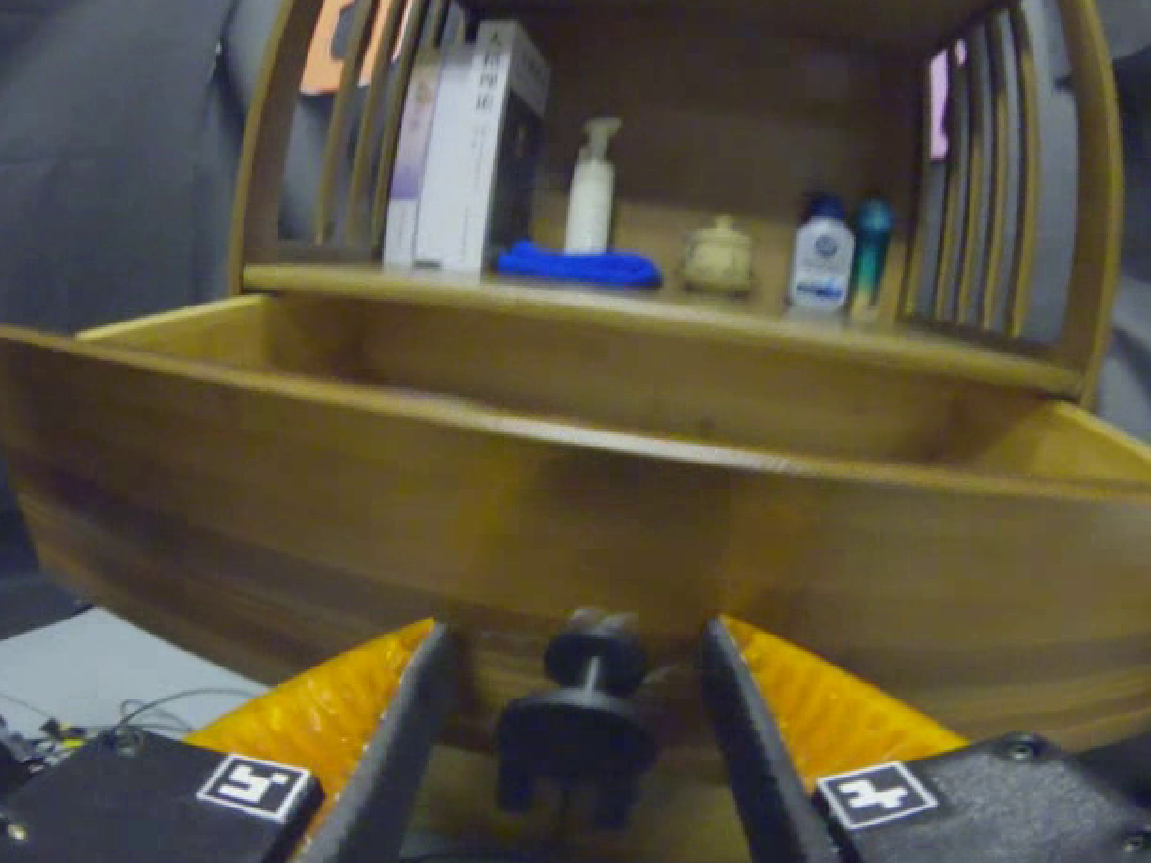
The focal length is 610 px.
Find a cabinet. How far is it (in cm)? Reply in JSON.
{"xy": [693, 85], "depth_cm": 58.6}
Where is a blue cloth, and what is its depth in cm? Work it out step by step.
Location: (580, 266)
Edges: (499, 257), (660, 275)
Apparent size = √((660 - 499)² + (275 - 257)²) = 162 px
Actual size ≈ 14.4 cm
Distance = focal length × actual size / apparent size = 610 × 14.4 / 162 = 54.2 cm
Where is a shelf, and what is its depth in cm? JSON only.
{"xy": [674, 318], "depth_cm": 31.2}
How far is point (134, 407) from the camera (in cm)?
14.7
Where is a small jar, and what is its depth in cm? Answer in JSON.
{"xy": [719, 256], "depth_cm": 55.6}
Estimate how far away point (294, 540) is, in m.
0.147
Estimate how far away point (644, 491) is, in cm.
13.2
